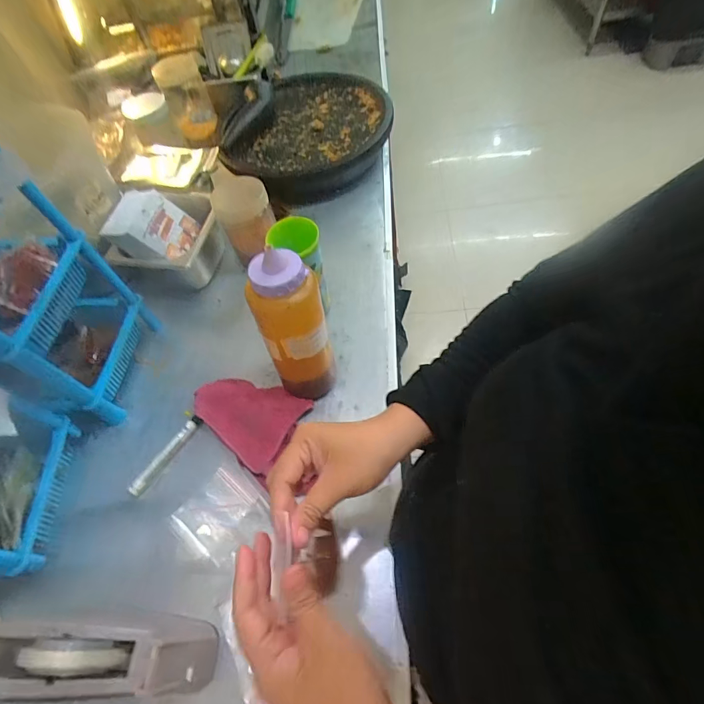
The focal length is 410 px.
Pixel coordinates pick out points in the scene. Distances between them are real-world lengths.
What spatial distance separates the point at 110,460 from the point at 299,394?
0.973ft

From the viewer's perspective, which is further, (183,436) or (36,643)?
(183,436)

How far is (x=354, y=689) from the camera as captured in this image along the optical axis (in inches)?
9.86

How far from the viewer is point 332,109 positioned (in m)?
0.897

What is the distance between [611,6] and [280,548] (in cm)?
267.3

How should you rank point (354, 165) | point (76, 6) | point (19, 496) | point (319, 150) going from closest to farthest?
point (19, 496) < point (354, 165) < point (319, 150) < point (76, 6)

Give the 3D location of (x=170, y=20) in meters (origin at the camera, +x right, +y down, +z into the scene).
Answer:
(-0.512, -0.936, 1.155)

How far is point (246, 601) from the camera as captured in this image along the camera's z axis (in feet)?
0.911

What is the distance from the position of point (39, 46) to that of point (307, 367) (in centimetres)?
99.5

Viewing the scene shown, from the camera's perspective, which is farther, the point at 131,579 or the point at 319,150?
the point at 319,150

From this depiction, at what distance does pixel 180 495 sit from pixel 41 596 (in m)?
0.187

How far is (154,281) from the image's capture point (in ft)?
2.349

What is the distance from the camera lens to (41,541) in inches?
20.51

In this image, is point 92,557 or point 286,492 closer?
point 286,492

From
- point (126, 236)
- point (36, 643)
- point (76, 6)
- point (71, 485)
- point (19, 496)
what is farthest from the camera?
point (76, 6)

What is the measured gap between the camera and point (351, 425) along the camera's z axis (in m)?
0.337

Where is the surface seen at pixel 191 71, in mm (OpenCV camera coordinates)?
(-337, -588, 856)

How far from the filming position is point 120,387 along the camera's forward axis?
0.620 m

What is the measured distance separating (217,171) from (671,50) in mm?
2516

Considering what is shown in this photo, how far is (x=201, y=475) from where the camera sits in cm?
57.1

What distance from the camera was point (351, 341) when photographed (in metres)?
0.641

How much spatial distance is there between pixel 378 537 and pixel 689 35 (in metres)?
2.758

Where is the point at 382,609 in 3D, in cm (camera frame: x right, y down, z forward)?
(3.4, 28.5, 45.1)
